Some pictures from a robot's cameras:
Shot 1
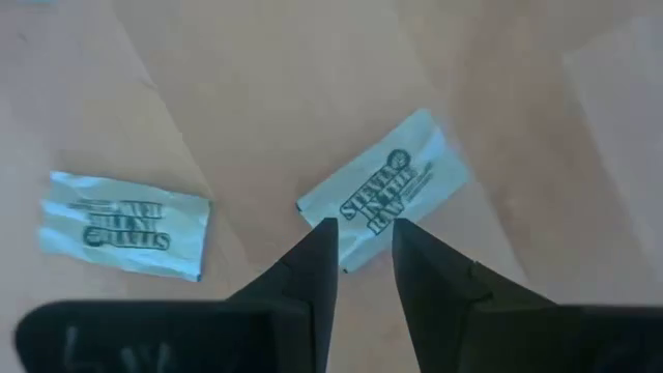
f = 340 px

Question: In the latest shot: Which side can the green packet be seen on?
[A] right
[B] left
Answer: B

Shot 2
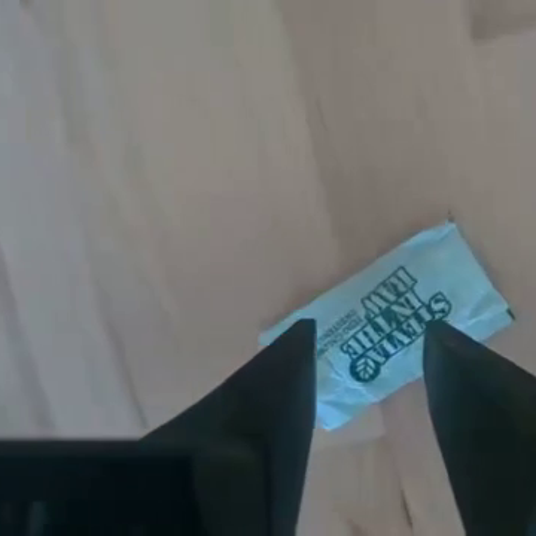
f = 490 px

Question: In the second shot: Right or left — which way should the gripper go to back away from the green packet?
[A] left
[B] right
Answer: A

